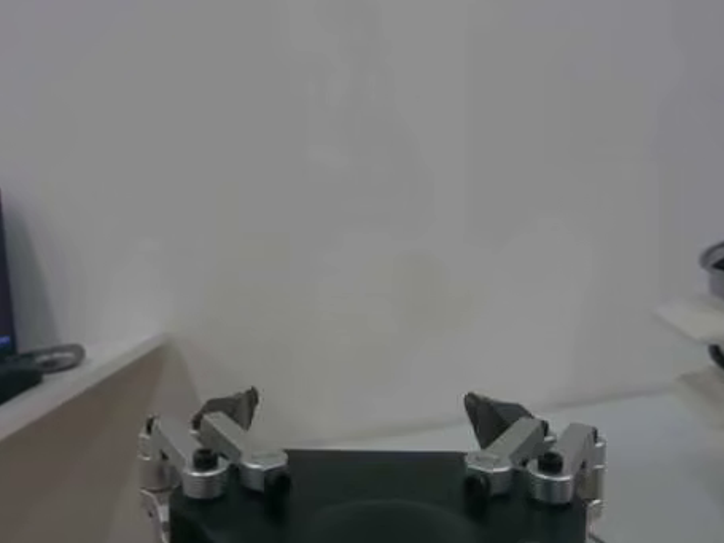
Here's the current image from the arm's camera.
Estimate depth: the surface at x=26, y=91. 71.7 centimetres
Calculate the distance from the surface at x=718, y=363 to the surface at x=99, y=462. 80.0 centimetres
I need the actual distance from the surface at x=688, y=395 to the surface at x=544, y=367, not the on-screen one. 28.3 centimetres
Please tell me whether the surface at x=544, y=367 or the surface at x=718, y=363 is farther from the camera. the surface at x=544, y=367
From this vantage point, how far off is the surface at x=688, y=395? 38.4 centimetres
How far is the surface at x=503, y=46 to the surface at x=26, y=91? 64.5 centimetres
